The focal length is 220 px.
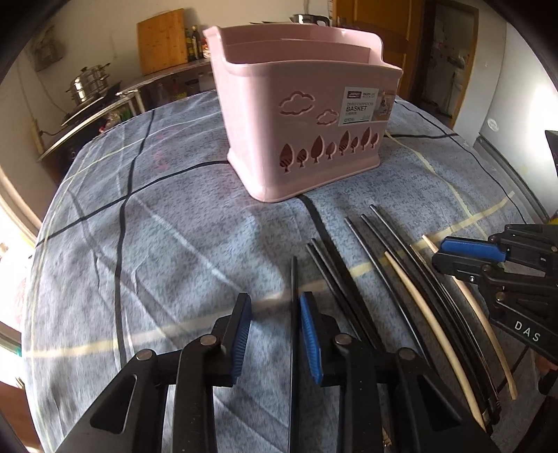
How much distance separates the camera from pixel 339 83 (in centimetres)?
10.9

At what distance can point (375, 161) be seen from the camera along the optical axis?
192 mm

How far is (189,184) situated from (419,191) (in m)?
0.223

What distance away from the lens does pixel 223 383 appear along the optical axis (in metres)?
0.064

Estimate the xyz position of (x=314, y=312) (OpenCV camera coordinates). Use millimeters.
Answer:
(18, 33, 99)

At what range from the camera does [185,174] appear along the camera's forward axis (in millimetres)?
194

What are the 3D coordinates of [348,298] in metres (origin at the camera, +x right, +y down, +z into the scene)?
(0.044, 0.034, 0.124)

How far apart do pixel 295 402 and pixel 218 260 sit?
10.1cm

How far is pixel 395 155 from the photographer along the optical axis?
0.205 meters

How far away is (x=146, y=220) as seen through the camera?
164 millimetres

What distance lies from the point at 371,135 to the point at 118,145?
0.381 m

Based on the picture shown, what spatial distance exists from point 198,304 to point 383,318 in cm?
11.6

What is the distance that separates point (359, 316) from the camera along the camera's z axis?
0.116 meters

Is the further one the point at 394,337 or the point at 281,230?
the point at 281,230

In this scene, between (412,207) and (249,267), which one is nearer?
(249,267)

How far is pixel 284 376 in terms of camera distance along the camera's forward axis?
0.330 ft

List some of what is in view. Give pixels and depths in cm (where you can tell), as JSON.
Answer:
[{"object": "wooden cutting board", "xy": [160, 42]}, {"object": "steel pot", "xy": [87, 84]}, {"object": "black chopstick", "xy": [295, 286], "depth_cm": 12.9}]

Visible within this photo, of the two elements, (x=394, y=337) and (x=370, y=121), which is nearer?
(x=394, y=337)
